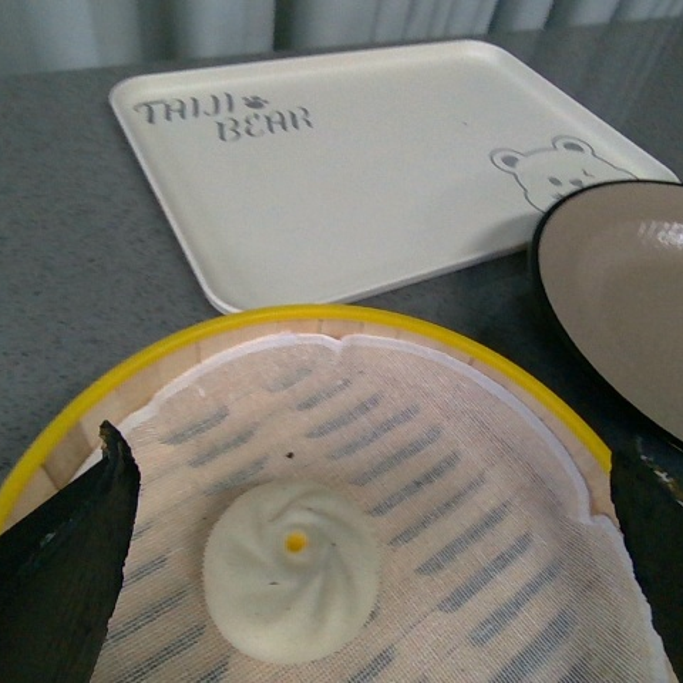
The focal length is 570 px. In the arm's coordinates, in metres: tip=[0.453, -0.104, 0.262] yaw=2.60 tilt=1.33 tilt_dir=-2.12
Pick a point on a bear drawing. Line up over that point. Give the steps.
Bear drawing: pixel (562, 170)
Where the gripper would land: (331, 658)
Offset right in the picture ≈ 0.189 m
Offset up in the picture ≈ 0.360 m
Picture right, in the arm's axes = (cos(yaw), sin(yaw)) = (cos(2.60), sin(2.60)) = (-0.857, 0.516)
Picture up, in the arm's axes = (-sin(yaw), cos(yaw)) = (-0.516, -0.857)
Move = offset right · picture right + offset up · picture up = 0.189 · (-0.857, 0.516) + 0.360 · (-0.516, -0.857) = (-0.348, -0.211) m
Target = tip + move = (0.453, -0.104) + (-0.348, -0.211) = (0.105, -0.315) m
Length of the move = √((-0.348)² + (-0.211)²) = 0.407 m
Lined up already (within 0.02 m)? 0.407 ≥ 0.02, so no
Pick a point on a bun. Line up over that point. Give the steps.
Bun: pixel (292, 569)
Where the gripper would land: (331, 658)
Offset right in the picture ≈ -0.013 m
Offset up in the picture ≈ 0.020 m
Picture right, in the arm's axes = (cos(yaw), sin(yaw)) = (cos(2.60), sin(2.60)) = (-0.857, 0.516)
Picture up, in the arm's axes = (-sin(yaw), cos(yaw)) = (-0.516, -0.857)
Move = offset right · picture right + offset up · picture up = -0.013 · (-0.857, 0.516) + 0.020 · (-0.516, -0.857) = (0.001, -0.024) m
Target = tip + move = (0.453, -0.104) + (0.001, -0.024) = (0.454, -0.128) m
Length of the move = √(0.001² + (-0.024)²) = 0.024 m
Lined up already (within 0.02 m)? 0.024 ≥ 0.02, so no
